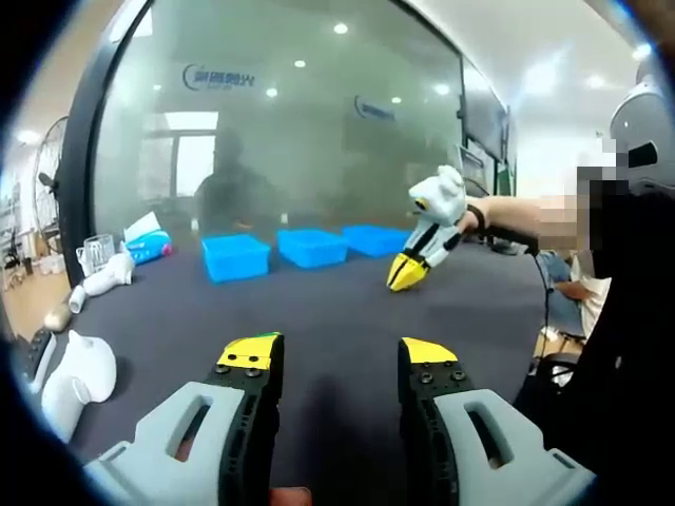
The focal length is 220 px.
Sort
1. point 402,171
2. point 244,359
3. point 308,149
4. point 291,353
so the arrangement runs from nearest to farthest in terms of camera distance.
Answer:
point 244,359
point 291,353
point 308,149
point 402,171

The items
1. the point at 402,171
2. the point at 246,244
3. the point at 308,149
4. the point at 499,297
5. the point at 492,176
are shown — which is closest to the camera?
the point at 499,297

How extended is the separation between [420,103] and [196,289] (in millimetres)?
1253

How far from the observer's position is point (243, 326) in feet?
0.777

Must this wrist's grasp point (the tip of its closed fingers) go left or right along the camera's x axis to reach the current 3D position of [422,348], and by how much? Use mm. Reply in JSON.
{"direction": "right", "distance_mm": 39}

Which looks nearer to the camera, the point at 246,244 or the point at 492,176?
the point at 246,244

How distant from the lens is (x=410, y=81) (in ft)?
2.974

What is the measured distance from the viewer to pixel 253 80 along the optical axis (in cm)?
52.3

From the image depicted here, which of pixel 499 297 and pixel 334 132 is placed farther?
pixel 334 132

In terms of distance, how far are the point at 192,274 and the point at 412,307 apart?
1.343 ft

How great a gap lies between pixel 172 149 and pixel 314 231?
490 mm

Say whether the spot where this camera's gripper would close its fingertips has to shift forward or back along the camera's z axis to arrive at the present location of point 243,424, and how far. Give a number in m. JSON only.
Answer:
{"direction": "back", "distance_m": 0.076}

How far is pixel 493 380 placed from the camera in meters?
0.148

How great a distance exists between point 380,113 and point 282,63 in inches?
18.45

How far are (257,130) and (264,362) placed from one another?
0.685 meters

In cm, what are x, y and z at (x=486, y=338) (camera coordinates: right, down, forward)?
(17.2, 11.4, 21.4)

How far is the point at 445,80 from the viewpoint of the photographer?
3.565ft

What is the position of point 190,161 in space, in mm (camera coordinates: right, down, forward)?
(-435, -235, 489)

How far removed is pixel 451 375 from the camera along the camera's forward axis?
0.222 ft

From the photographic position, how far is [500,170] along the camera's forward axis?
1.214 meters

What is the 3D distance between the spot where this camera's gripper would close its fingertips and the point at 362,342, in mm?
119

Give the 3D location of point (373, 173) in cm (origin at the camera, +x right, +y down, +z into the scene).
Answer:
(12.0, -29.8, 89.2)

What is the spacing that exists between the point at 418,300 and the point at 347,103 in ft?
2.511

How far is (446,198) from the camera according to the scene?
29.8cm

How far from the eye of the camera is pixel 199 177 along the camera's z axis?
1.703ft

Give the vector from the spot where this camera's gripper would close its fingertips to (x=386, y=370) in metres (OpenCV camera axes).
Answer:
(0.041, 0.065, 0.057)

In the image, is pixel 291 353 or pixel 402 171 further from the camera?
pixel 402 171
